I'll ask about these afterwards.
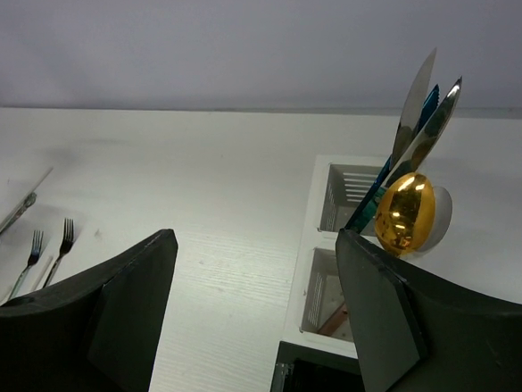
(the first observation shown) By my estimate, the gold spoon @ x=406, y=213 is 11.2 inches from the camera.
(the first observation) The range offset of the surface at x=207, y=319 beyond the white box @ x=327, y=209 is 3.9 inches.
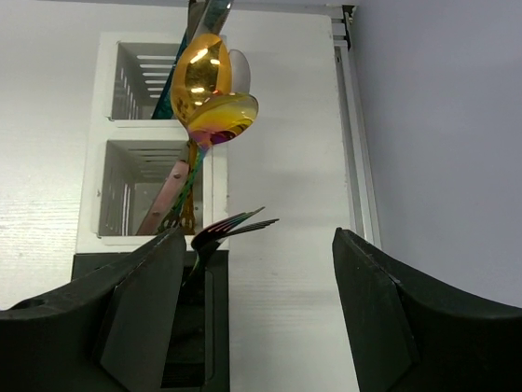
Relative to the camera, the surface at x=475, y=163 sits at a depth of 11.4 inches.
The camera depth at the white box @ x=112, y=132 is 10.9 inches.
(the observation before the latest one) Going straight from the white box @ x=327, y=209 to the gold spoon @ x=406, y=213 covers 3.6 inches.
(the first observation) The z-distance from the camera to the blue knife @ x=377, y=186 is 14.0 inches.
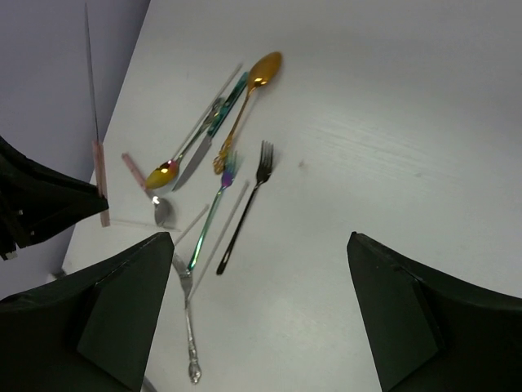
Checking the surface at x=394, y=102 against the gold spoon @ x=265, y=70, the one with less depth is the surface at x=394, y=102.
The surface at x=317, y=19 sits 17.3 inches from the camera.
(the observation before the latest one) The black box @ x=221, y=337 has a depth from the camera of 9.6 inches.
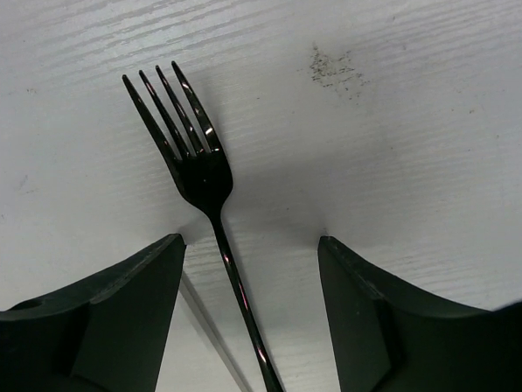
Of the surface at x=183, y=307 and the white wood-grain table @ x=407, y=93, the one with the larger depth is the surface at x=183, y=307.
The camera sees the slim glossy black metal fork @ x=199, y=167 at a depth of 5.3 inches.
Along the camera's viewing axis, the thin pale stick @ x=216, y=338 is 6.8 inches out.
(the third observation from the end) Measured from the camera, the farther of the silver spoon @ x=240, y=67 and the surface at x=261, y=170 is the surface at x=261, y=170.
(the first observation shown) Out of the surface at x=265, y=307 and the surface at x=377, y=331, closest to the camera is the surface at x=377, y=331.
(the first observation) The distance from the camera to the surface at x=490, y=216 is 16.6 inches.
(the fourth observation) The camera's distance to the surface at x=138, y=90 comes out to 5.0 inches.
